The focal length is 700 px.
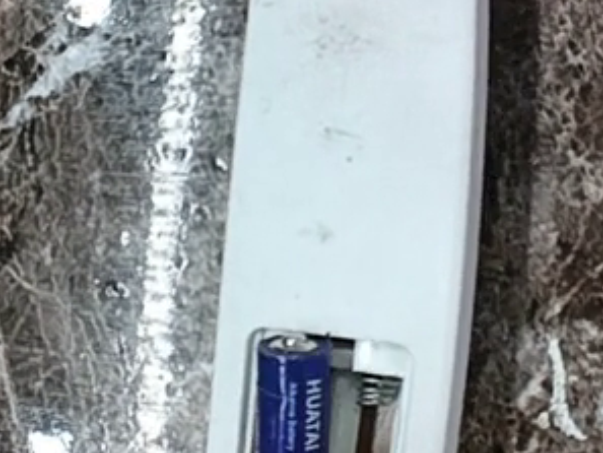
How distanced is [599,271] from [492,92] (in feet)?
0.118

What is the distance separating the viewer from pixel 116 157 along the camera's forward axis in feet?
0.419

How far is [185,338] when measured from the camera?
12.3 centimetres

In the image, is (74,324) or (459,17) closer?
(459,17)

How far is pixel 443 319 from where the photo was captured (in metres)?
0.092

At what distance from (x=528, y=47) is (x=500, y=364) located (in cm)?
5.5

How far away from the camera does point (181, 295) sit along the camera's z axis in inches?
4.86

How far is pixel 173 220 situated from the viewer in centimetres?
12.5

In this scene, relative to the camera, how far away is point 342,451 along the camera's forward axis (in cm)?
9.5

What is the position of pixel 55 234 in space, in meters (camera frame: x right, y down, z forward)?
(-0.047, 0.002, 0.129)

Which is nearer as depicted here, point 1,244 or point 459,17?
point 459,17

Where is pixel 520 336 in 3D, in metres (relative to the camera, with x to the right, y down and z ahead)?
(0.037, 0.019, 0.112)

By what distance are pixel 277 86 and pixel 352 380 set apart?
4.3cm

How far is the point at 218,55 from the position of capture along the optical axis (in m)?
0.126

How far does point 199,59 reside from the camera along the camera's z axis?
0.126 m

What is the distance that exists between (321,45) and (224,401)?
2.11 inches

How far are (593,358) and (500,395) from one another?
1.7 cm

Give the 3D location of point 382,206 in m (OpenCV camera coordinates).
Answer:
(0.011, -0.003, 0.094)

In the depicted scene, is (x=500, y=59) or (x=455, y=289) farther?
(x=500, y=59)

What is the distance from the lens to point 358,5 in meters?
0.097
